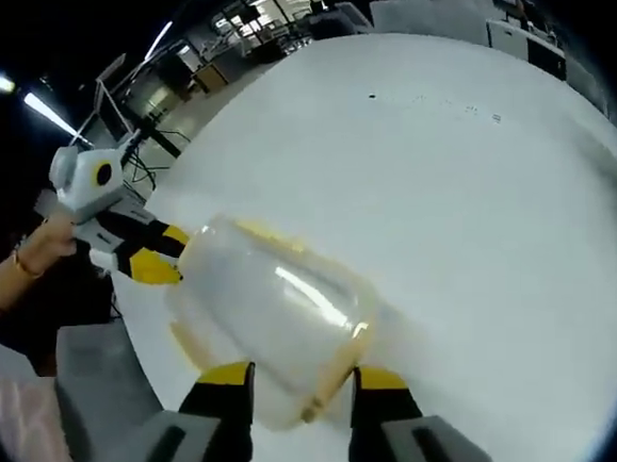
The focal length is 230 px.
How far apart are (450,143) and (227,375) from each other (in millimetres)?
317

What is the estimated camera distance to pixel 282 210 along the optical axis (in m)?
0.271

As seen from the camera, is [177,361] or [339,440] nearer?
[339,440]

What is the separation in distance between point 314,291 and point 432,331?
10.8 centimetres

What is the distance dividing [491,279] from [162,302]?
421 millimetres

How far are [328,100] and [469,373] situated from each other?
17.71 inches

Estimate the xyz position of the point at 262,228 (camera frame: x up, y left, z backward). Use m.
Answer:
(0.004, 0.055, -0.269)

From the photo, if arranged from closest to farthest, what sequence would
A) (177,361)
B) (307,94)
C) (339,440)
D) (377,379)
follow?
1. (377,379)
2. (339,440)
3. (177,361)
4. (307,94)

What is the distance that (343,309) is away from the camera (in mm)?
177

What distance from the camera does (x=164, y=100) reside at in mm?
4095

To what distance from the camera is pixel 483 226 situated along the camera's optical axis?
6.66 inches

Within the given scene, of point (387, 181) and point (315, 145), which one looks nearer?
point (387, 181)

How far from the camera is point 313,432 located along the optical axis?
13.6cm

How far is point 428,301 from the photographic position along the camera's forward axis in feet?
0.529

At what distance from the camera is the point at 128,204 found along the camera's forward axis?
0.204 metres

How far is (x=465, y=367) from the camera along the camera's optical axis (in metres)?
0.121

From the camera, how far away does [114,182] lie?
0.180 metres

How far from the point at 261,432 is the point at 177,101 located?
6399 mm

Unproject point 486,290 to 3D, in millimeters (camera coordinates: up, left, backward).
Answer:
(-45, -154, -143)

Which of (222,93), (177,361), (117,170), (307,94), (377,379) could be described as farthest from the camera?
(222,93)

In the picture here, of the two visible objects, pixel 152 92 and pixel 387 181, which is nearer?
pixel 387 181

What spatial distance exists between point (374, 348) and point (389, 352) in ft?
0.044

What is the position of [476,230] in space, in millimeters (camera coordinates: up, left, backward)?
(6, -160, -170)
